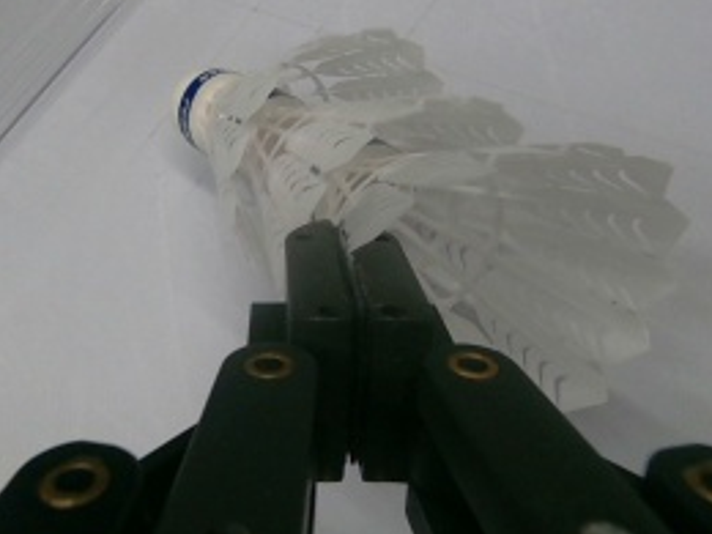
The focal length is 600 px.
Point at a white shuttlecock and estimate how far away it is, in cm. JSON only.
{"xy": [538, 228], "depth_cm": 12.4}
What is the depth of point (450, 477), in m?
0.069
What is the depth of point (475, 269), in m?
0.126
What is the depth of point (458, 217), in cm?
12.5
